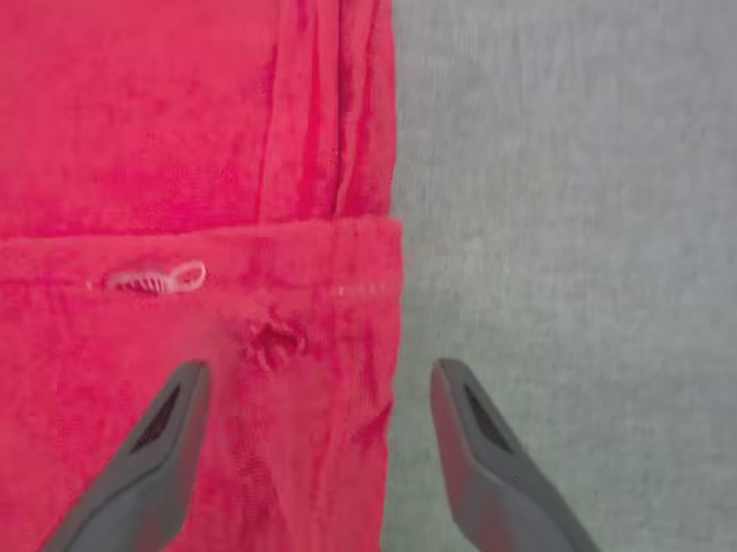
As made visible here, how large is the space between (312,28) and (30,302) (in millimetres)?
116

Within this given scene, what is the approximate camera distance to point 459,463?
8.9 cm

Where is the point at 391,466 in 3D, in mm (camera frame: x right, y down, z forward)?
(6, 52, 150)

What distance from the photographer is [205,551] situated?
147 mm

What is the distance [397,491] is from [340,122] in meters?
0.105

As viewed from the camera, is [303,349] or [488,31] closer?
[303,349]

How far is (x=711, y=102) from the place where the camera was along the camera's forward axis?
6.97 inches

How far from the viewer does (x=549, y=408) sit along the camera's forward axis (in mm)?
157

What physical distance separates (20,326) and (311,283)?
0.084 m

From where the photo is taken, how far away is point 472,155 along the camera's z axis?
0.554ft

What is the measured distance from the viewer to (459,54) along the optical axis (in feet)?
0.577

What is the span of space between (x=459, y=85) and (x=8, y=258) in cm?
14.3

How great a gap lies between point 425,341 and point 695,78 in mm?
116

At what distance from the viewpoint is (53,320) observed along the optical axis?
0.146 meters

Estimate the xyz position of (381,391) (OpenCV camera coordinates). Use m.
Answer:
(0.003, 0.030, 0.144)

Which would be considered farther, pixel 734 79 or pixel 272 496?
pixel 734 79

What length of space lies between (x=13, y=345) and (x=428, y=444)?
119 millimetres

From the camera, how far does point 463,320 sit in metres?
0.160

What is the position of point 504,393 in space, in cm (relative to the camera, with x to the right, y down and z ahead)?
(3.7, 3.3, 15.7)

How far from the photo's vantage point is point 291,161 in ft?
0.523
